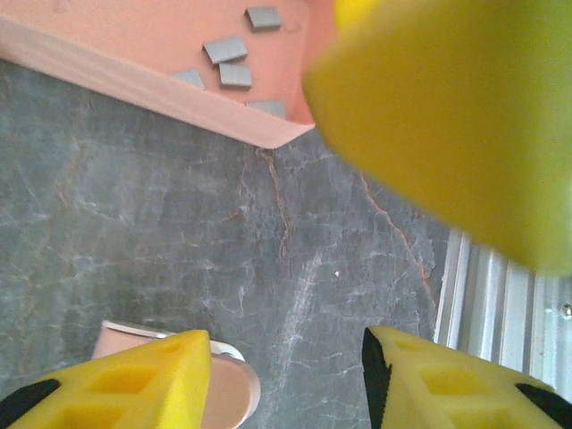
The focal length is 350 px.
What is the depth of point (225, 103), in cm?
14.9
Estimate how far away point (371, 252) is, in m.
0.21
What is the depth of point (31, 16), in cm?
16.5
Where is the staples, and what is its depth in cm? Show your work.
Position in the image: (225, 49)
Opposite edges: (206, 54), (244, 46)
Apparent span = √((244 - 206)² + (54 - 46)²) = 39 px
Physical span ≈ 2.3 cm
Depth = focal length × physical span / apparent span = 350 × 2.3 / 39 = 20.6 cm
